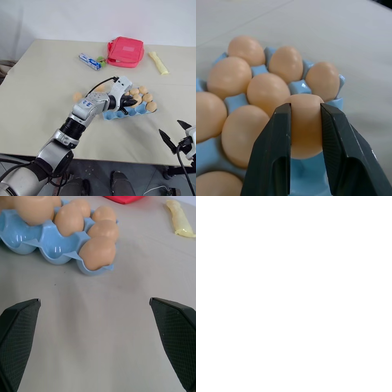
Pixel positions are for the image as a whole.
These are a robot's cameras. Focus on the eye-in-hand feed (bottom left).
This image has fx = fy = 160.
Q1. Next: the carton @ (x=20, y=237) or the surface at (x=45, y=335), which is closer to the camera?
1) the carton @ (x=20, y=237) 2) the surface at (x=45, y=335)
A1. 2)

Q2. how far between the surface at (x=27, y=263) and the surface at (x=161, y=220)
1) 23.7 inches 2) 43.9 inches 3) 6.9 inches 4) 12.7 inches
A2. 4)

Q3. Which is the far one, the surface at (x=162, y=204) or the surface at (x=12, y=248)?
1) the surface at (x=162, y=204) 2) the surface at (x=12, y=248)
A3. 1)

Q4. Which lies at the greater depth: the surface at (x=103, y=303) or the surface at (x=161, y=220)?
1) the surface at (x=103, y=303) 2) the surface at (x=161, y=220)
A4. 2)

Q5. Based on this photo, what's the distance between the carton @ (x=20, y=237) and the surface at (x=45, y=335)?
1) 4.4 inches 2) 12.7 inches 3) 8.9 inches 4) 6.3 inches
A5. 1)

